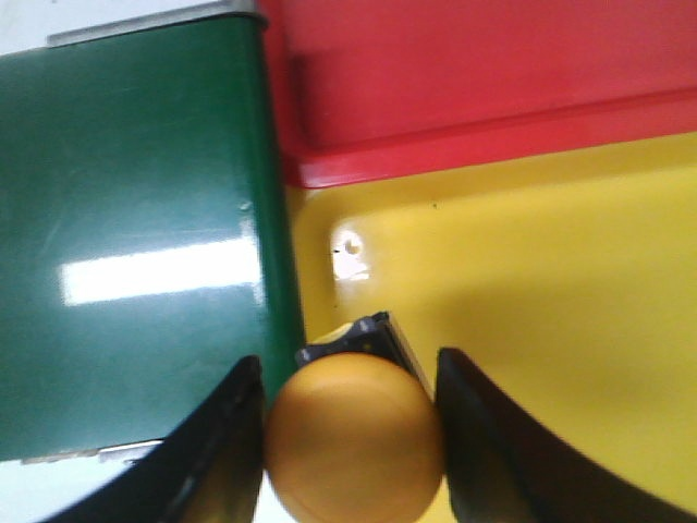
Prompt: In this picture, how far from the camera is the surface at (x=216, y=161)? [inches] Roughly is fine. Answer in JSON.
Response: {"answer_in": 8}

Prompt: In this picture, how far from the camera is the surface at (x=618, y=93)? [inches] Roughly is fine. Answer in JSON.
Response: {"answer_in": 10}

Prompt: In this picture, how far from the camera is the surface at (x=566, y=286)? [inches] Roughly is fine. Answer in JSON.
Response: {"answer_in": 10}

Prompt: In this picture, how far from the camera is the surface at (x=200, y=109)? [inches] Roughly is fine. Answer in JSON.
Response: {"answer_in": 8}

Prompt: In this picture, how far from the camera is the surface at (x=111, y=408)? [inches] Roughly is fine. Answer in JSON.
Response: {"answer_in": 8}

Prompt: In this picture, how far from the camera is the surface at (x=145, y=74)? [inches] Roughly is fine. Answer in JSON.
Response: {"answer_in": 8}

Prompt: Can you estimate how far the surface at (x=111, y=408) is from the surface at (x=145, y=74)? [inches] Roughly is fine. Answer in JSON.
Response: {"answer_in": 5}

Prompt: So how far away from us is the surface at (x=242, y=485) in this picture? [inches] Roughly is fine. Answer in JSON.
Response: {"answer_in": 4}

